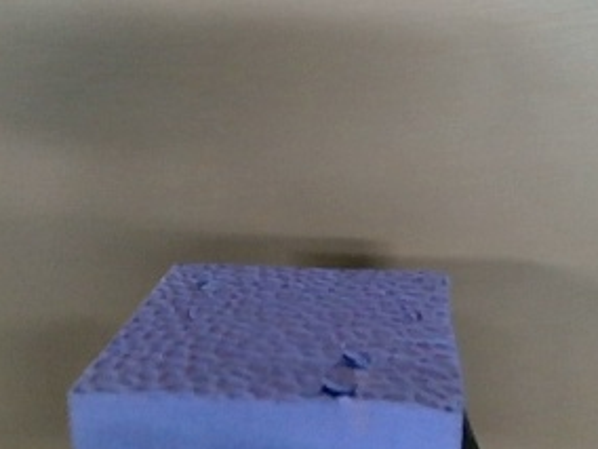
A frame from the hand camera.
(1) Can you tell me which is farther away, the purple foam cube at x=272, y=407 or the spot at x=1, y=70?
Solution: spot at x=1, y=70
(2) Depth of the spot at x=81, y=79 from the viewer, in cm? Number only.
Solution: 20.7
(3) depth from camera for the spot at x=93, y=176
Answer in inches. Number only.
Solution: 8.4
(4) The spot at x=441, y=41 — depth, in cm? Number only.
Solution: 19.1
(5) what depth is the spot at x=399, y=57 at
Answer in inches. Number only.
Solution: 7.6
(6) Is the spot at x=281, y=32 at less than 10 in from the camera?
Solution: Yes
